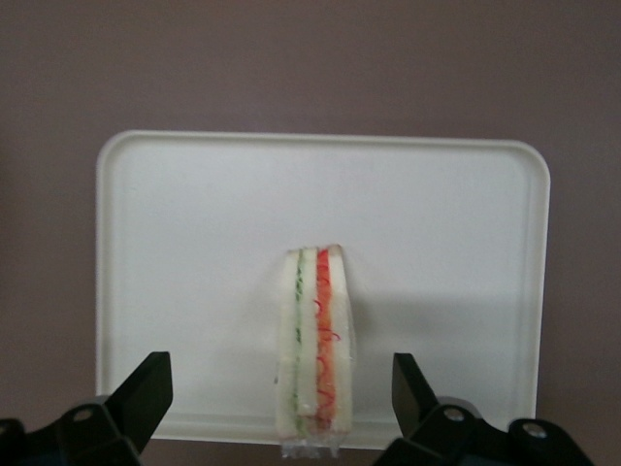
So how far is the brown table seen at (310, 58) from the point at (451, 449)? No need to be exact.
About 12 inches

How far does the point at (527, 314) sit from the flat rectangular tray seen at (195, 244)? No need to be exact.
About 11 inches

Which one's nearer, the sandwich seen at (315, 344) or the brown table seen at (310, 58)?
The sandwich

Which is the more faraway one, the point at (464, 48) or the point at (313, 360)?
The point at (464, 48)

